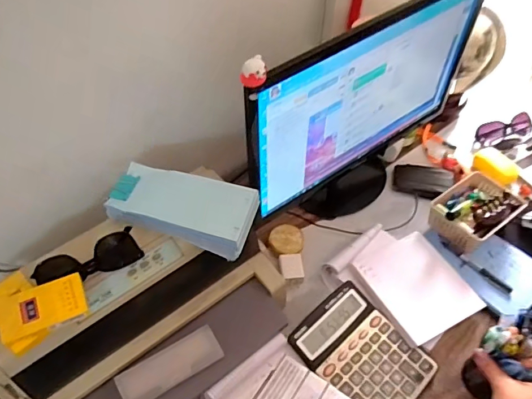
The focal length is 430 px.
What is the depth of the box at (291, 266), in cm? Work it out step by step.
Endpoints: (292, 253), (292, 279)
True size ≈ 4.7 cm
Size in the image = 279 - 253 = 26 px
Depth = focal length * true size / size in the image = 430 * 4.7 / 26 = 77.7 cm
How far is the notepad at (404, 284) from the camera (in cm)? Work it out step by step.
Endpoints: (355, 239), (444, 332)
True size ≈ 22.5 cm
Size in the image = sqrt((444 - 355)^2 + (332 - 239)^2) = 129 px
Depth = focal length * true size / size in the image = 430 * 22.5 / 129 = 75.0 cm
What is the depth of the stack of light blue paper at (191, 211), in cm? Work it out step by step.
Endpoints: (118, 180), (251, 228)
True size ≈ 20.8 cm
Size in the image = sqrt((251 - 118)^2 + (228 - 180)^2) = 141 px
Depth = focal length * true size / size in the image = 430 * 20.8 / 141 = 63.4 cm
